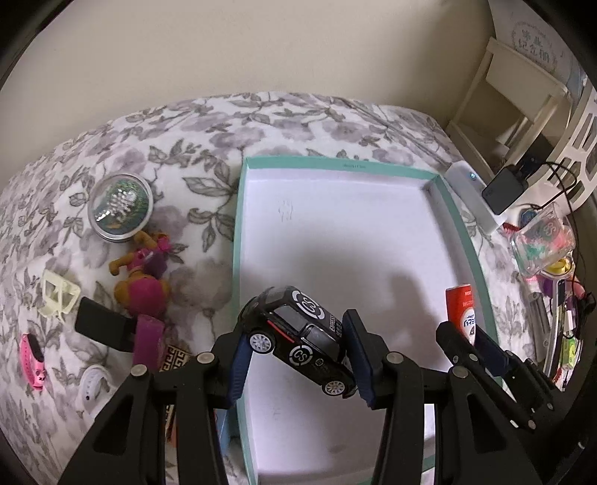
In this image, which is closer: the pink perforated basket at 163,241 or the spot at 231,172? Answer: I can't tell, because I don't see any pink perforated basket.
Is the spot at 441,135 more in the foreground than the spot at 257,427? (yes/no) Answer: no
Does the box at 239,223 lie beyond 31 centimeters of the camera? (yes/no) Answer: no
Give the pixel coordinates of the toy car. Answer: 299,336
